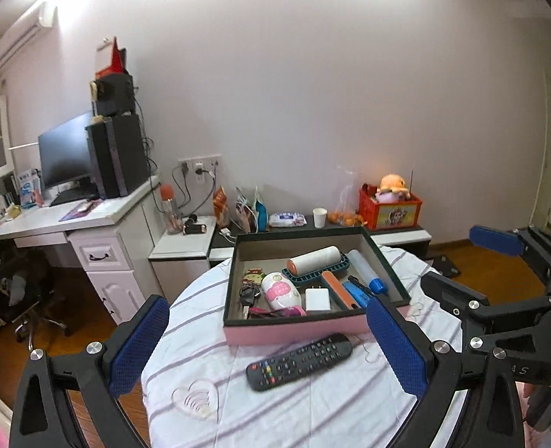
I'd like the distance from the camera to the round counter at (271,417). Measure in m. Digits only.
0.214
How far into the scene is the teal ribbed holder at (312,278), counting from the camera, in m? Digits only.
0.410
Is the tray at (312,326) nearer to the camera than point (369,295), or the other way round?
tray at (312,326)
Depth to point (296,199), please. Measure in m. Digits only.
1.318
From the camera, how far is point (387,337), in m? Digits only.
0.085
